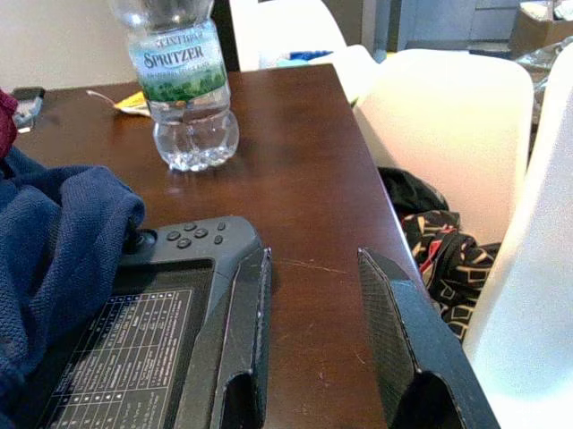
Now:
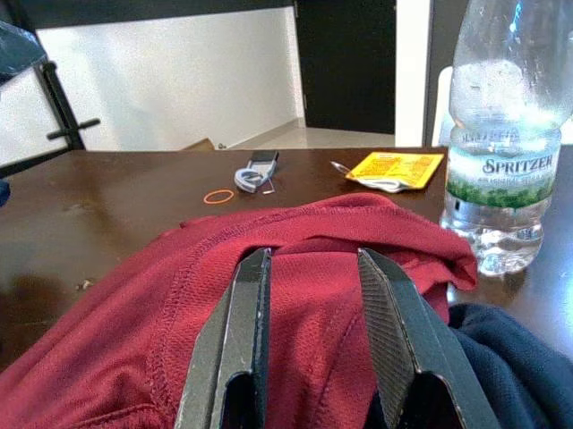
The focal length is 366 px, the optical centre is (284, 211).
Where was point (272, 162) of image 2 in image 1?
[36, 99]
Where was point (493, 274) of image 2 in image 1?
[199, 170]
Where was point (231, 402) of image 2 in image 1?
on the gripper
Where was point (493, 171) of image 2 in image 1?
[153, 65]
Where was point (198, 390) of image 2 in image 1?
on the gripper
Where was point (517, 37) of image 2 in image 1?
out of view
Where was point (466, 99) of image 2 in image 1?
out of view
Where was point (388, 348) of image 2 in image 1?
on the gripper
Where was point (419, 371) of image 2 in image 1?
on the gripper
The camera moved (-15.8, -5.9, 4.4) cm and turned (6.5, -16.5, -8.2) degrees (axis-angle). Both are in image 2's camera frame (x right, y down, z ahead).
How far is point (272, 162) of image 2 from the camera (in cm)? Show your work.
Match in image 1: (36, 99)
Lens distortion: small
Corrected for the turn = (36, 99) rotated by (-6.5, 16.5, 8.2) degrees = (184, 132)
Disparity in x = 184 - 272 = -88 px
Pixels from centre = 184 - 284 = -100 px
Depth = (focal length · move right - pixels from centre · move ahead) / disparity = (366 · (-15.8) - (-100) · 4.4) / (-88) = (-5782.8 - (-440)) / (-88) = -5342.8 / (-88) = 60.7 cm
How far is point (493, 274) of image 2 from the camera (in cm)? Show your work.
Match in image 1: (199, 170)
Lens distortion: small
Corrected for the turn = (199, 170) rotated by (-6.5, 16.5, 8.2) degrees = (309, 208)
Disparity in x = 309 - 493 = -184 px
Pixels from centre = 309 - 284 = 25 px
Depth = (focal length · move right - pixels from centre · move ahead) / disparity = (366 · (-15.8) - 25 · 4.4) / (-184) = (-5782.8 - 110) / (-184) = -5892.8 / (-184) = 32.0 cm
